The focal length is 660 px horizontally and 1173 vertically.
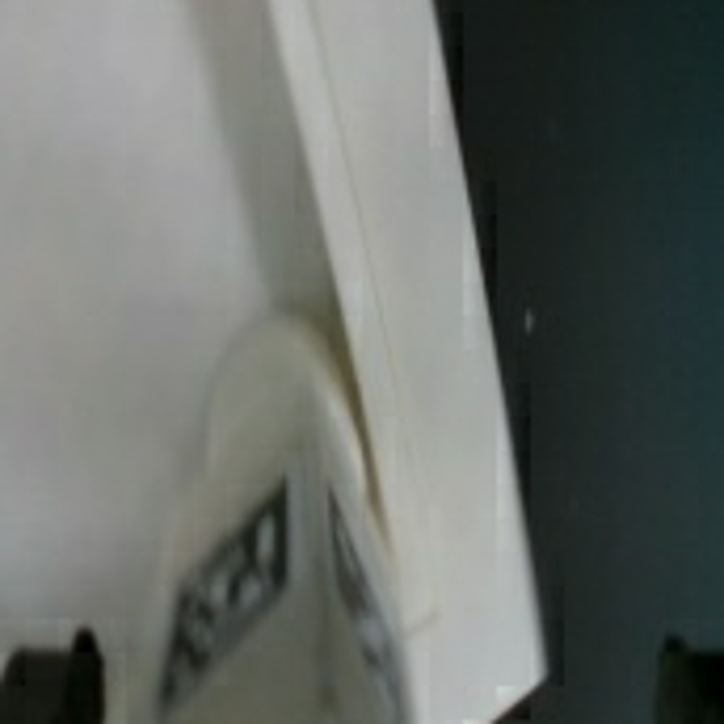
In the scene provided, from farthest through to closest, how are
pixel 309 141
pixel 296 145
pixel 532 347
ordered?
1. pixel 532 347
2. pixel 296 145
3. pixel 309 141

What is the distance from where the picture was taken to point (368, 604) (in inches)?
4.08

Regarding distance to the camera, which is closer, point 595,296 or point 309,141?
point 309,141

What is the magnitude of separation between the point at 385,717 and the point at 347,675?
10 mm

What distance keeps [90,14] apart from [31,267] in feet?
0.110

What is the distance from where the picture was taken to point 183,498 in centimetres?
15.8

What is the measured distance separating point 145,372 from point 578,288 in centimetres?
10.7

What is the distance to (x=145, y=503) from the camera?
157 mm

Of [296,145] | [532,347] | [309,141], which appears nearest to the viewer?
[309,141]

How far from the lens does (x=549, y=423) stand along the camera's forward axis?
175 mm

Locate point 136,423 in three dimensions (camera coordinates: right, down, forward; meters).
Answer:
(-0.052, 0.008, 0.153)

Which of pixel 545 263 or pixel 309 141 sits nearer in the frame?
pixel 309 141

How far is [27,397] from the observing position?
14.7cm

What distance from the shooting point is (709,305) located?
17.9cm

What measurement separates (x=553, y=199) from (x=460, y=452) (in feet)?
0.161

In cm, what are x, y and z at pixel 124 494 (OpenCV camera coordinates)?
(-5.6, 1.8, 15.5)

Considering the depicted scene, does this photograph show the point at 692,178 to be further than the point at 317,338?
Yes

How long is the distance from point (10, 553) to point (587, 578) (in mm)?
148

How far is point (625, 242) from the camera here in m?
0.171

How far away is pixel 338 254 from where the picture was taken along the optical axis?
0.417 ft

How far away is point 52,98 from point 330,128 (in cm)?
6.1

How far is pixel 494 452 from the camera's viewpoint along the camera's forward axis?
0.463ft

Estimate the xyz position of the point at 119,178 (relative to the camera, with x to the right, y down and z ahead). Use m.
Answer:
(-0.053, -0.022, 0.142)
